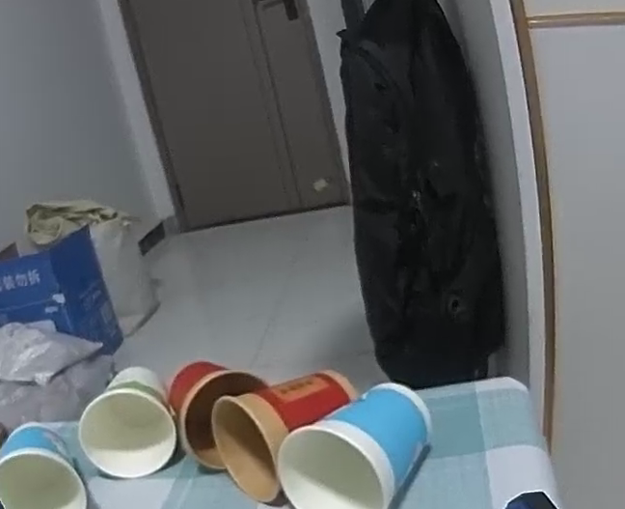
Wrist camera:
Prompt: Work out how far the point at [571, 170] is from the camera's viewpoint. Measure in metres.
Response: ~0.44 meters.

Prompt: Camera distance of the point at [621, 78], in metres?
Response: ~0.41 meters.

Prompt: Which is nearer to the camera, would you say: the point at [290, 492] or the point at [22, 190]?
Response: The point at [290, 492].

